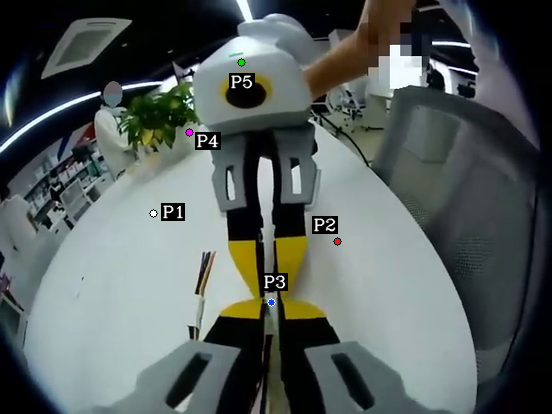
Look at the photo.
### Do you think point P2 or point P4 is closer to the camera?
point P2

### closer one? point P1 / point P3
point P3

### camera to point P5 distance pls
about 2.8 in

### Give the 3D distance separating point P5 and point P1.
about 14.0 in

